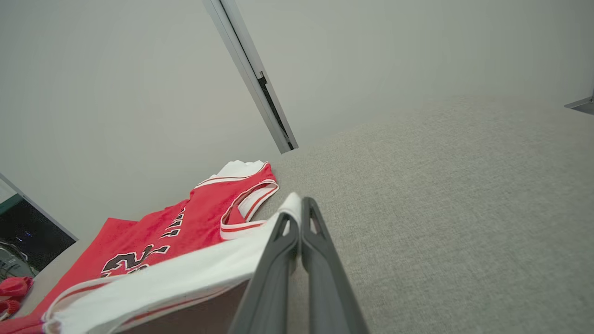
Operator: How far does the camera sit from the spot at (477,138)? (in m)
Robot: 0.267 m
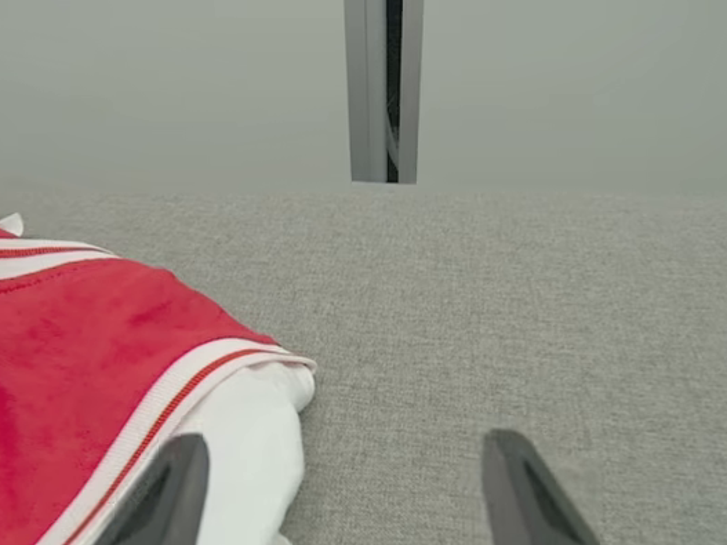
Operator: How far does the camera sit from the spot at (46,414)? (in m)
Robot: 0.186 m
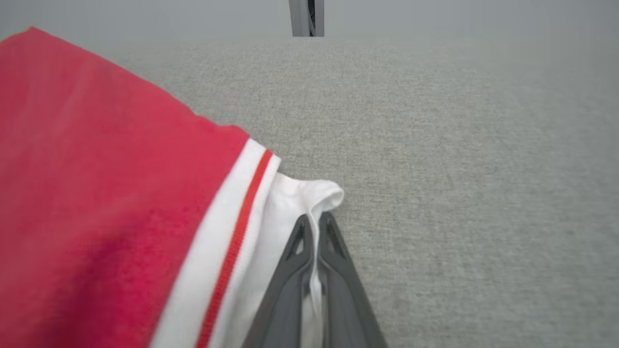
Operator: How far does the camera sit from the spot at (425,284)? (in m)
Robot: 0.086 m
